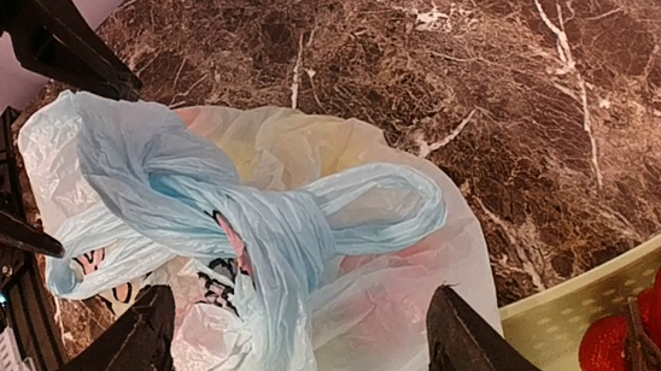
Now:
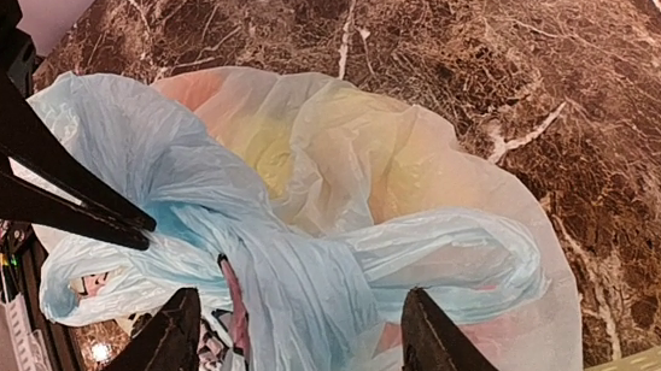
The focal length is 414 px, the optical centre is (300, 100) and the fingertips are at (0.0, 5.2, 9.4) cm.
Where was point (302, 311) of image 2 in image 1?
[283, 241]
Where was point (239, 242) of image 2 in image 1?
[228, 198]
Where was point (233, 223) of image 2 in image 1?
[218, 187]
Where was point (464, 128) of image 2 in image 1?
[395, 138]
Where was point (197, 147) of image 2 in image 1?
[180, 135]
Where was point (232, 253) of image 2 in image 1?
[224, 206]
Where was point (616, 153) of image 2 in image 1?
[521, 143]
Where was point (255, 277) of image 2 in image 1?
[246, 220]
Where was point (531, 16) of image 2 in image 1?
[444, 47]
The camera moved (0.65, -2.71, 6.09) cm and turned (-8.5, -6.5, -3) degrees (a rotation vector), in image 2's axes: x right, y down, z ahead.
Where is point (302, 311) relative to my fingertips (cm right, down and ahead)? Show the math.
Match in image 1: (283, 241)
Lens distortion: too large to triangulate
Estimated depth ≈ 10.2 cm
Right of the camera ≈ 0.1 cm
Down from the camera ≈ 5.7 cm
From the fingertips = (right, down, depth) - fingertips = (0.1, 5.7, 10.2) - (0.0, 5.2, 9.4) = (0.1, 0.5, 0.8) cm
Would the fingertips close on that exact spot? maybe
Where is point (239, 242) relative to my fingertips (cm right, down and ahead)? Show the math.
Match in image 1: (228, 198)
Lens distortion: small
Corrected for the turn = (228, 198) rotated by (8.5, 6.5, 3) degrees = (274, 131)
Shift in y = 131 - 242 = -111 px
Pixels from centre = 131 - 100 = 31 px
Depth = (focal length * move down - pixels from centre * move ahead) / shift = (414 * (-2.71) - 31 * 6.09) / (-111) = (-1121.94 - 188.79) / (-111) = -1310.73 / (-111) = 11.8 cm
Right of the camera ≈ -1.8 cm
Down from the camera ≈ 4.3 cm
From the fingertips = (right, down, depth) - fingertips = (-1.8, 4.3, 11.8) - (0.0, 5.2, 9.4) = (-1.8, -0.9, 2.4) cm
Would the fingertips close on that exact spot? no
